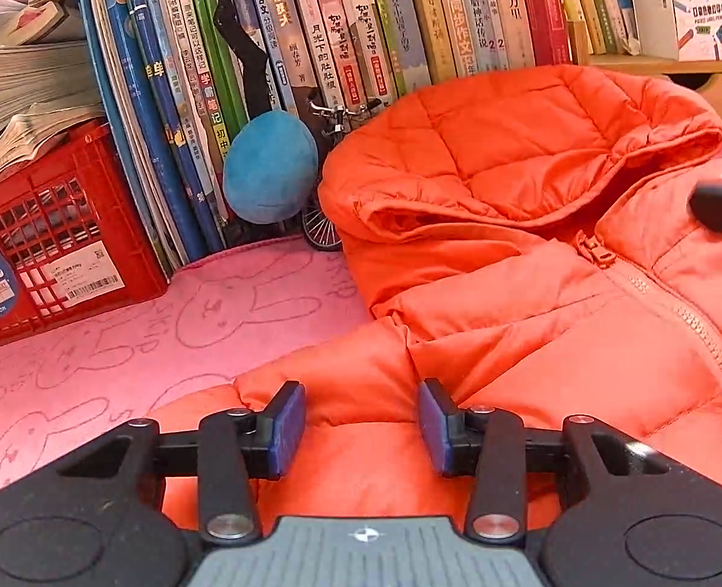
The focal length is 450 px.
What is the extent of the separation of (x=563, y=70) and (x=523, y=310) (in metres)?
0.236

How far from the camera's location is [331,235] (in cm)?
31.1

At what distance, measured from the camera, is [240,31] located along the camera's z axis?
10.32 inches

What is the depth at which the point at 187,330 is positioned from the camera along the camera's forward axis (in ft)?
0.897

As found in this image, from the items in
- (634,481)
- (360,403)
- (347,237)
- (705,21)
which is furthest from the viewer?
(705,21)

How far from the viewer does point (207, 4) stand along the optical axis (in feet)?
0.841

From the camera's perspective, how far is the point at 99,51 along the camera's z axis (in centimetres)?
24.2

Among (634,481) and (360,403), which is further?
(360,403)

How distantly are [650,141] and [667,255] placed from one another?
0.300ft

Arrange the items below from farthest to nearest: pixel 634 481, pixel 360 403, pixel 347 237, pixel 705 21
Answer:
pixel 705 21
pixel 347 237
pixel 360 403
pixel 634 481

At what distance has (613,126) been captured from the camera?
0.255 metres

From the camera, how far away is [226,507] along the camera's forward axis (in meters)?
0.066

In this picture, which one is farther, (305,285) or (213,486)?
(305,285)

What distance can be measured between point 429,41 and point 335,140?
0.389 feet

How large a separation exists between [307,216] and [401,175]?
110 mm

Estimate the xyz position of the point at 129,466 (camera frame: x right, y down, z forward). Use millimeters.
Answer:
(-44, 33, 74)

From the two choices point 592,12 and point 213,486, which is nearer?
point 213,486

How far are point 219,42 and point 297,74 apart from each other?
0.216 feet

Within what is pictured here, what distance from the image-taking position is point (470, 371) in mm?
158

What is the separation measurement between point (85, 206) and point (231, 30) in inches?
6.39

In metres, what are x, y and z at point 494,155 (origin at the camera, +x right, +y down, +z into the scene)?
(0.085, -0.088, 0.271)

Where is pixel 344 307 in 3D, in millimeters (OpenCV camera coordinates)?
(-9, 8, 256)

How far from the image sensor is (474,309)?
17.1 cm
